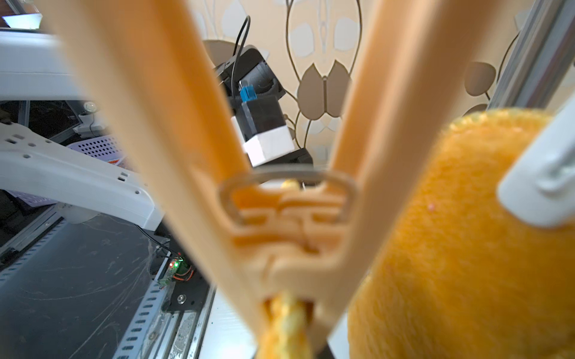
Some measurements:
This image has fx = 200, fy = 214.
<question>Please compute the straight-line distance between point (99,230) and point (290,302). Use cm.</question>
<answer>68.6 centimetres.</answer>
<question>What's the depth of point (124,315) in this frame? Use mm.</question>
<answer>348 millimetres.</answer>
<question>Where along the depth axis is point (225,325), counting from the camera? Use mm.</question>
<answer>320 millimetres.</answer>
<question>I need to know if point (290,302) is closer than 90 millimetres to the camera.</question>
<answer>Yes.</answer>
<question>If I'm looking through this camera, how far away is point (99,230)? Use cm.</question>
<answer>51.6 centimetres.</answer>
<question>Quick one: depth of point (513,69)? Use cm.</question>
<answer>48.8 centimetres.</answer>
